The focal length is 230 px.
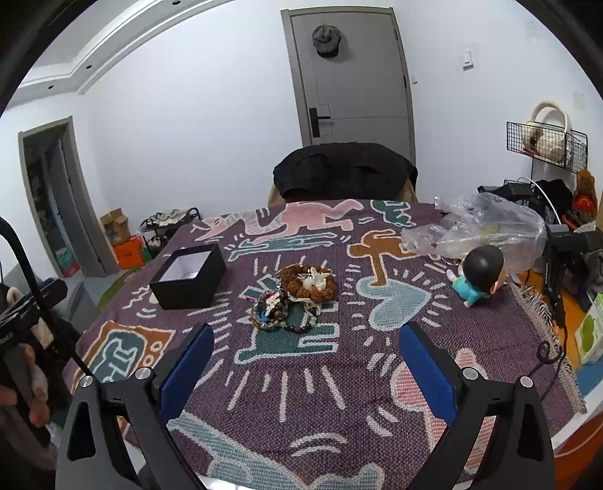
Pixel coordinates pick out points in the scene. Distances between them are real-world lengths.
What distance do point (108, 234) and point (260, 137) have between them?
2.045 m

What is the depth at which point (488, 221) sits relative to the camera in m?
0.320

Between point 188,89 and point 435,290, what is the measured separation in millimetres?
2122

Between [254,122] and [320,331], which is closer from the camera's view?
[320,331]

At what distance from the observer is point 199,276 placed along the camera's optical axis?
13.02 inches

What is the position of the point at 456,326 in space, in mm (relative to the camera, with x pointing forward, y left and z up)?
(238, -189, -84)

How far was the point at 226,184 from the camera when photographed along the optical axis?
1.808 m

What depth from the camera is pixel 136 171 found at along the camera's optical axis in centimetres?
172.1

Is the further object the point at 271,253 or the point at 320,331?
the point at 271,253

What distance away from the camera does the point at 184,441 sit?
6.28 inches

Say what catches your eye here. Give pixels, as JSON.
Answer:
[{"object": "black box", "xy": [188, 277]}]

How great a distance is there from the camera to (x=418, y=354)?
86mm

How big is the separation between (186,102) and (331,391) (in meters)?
2.127

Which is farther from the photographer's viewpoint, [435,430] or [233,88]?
[233,88]

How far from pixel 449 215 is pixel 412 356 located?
0.398 m

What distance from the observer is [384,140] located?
1.548m

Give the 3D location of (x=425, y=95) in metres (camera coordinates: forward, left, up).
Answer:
(1.096, -0.795, 1.081)

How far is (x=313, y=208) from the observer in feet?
1.915
